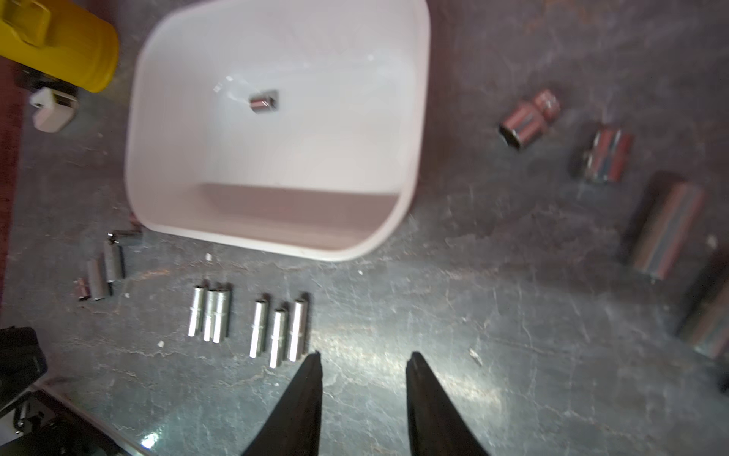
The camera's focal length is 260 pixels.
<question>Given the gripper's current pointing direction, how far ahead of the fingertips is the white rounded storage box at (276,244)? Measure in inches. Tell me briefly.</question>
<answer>Approx. 2.9in.</answer>
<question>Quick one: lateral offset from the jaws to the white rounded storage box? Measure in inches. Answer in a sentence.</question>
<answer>It comes to 2.1in to the left.</answer>
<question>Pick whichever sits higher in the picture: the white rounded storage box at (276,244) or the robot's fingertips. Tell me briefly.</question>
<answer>The white rounded storage box at (276,244) is higher in the picture.</answer>
